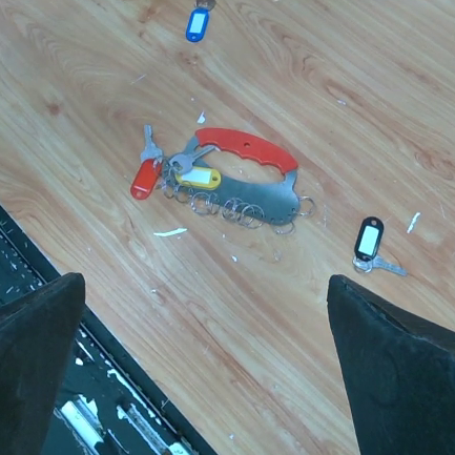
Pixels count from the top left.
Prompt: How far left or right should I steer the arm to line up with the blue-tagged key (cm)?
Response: left by 2.3 cm

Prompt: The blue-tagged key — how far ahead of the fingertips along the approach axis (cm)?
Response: 43.7 cm

